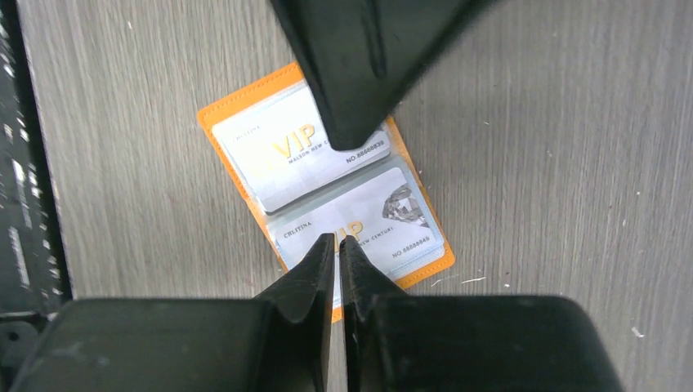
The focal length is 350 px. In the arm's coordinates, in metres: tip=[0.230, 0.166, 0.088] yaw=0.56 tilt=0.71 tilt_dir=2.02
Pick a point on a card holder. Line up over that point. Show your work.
Card holder: pixel (352, 191)
Where the gripper would land: (326, 213)
Error right in the picture ≈ 0.015 m
Error up in the picture ≈ 0.013 m
Picture right, in the arm's axes = (cos(yaw), sin(yaw)) = (cos(0.56), sin(0.56)) = (0.847, 0.531)
Picture up, in the arm's axes = (-sin(yaw), cos(yaw)) = (-0.531, 0.847)
Move = error right * picture right + error up * picture up = 0.015 * (0.847, 0.531) + 0.013 * (-0.531, 0.847) = (0.006, 0.019) m
New position = tip + move = (0.230, 0.166) + (0.006, 0.019) = (0.236, 0.185) m
Distance to move = sqrt(0.006^2 + 0.019^2) = 0.01992 m
Lined up before the move (within 0.02 m)? 0.01992 < 0.02, so yes
